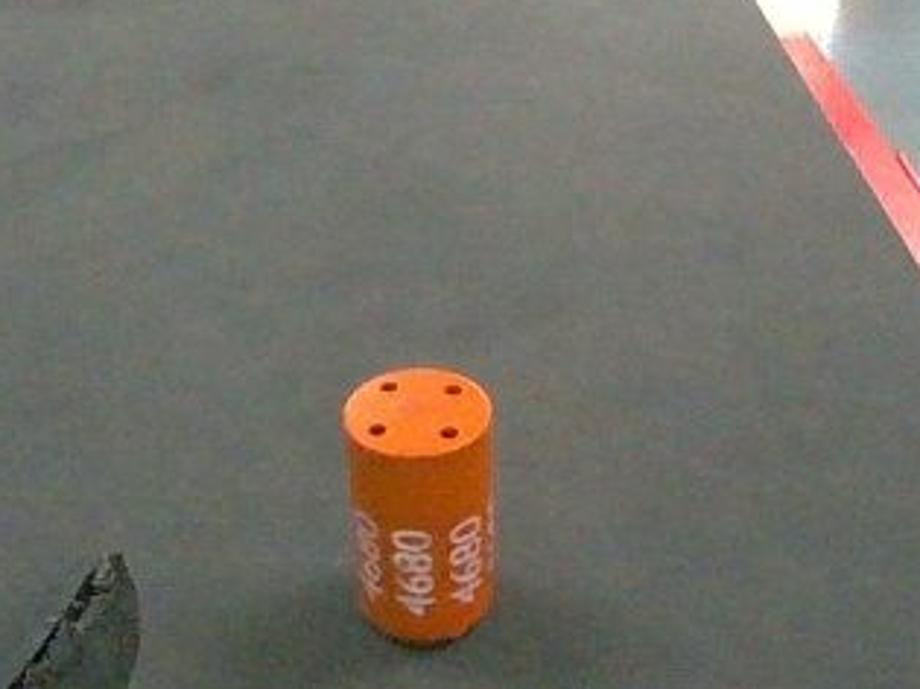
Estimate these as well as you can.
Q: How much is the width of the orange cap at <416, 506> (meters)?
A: 0.043 m
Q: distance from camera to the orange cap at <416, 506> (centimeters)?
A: 34.0 cm
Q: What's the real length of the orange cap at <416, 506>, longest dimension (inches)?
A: 3.4 in
